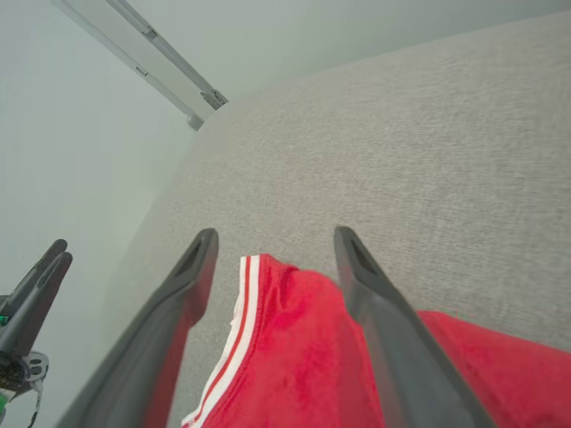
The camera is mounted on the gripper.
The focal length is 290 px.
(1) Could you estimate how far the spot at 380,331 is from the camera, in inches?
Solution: 2.7
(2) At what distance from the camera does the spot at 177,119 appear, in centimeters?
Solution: 94.2
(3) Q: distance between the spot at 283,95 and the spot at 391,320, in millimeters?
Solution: 387
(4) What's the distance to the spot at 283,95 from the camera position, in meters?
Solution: 0.407
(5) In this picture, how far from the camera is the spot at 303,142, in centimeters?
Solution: 32.0
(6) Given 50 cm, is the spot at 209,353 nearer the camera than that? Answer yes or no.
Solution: yes
